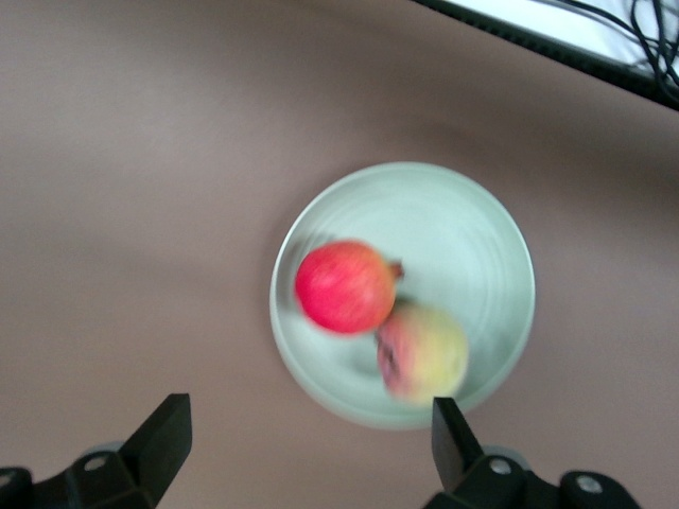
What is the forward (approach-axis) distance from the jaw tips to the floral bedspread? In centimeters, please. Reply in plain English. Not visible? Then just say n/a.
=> n/a
